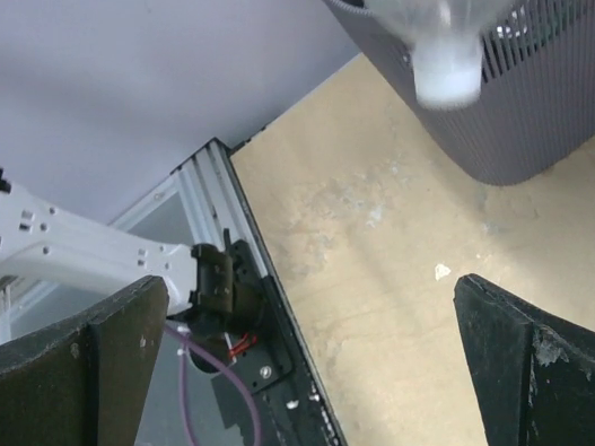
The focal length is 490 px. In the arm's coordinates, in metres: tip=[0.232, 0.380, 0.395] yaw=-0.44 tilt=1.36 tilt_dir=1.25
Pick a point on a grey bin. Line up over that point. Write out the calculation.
Grey bin: at (563, 45)
Spot straight below the gripper: (511, 398)
Error right in the picture ≈ 0.101 m
Error up in the picture ≈ 0.218 m
Picture right, in the arm's axes = (cos(yaw), sin(yaw)) = (cos(-0.44), sin(-0.44)) = (0.905, -0.426)
Picture up, in the arm's axes = (-sin(yaw), cos(yaw)) = (0.426, 0.905)
Move = error right × picture right + error up × picture up = 0.101 × (0.905, -0.426) + 0.218 × (0.426, 0.905) = (0.184, 0.154) m
New position = tip + move = (0.232, 0.380) + (0.184, 0.154) = (0.416, 0.534) m
Length of the move = √(0.184² + 0.154²) = 0.240 m
Lined up already (within 0.02 m)? 0.240 ≥ 0.02, so no
